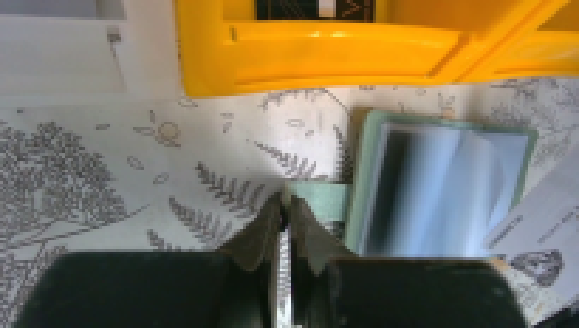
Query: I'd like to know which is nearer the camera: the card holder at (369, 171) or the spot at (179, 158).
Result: spot at (179, 158)
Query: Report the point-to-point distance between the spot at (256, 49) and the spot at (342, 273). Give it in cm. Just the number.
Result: 7.5
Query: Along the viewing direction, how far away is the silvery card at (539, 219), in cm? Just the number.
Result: 15.7
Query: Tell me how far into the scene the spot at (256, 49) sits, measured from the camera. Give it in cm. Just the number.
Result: 8.9
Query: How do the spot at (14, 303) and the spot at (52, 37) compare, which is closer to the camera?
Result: spot at (52, 37)
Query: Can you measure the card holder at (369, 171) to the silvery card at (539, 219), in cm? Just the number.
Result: 9.4
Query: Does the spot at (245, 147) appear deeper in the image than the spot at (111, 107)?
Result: Yes
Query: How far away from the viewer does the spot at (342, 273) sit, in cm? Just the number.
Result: 3.2
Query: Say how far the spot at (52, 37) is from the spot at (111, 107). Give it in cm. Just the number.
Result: 4.8
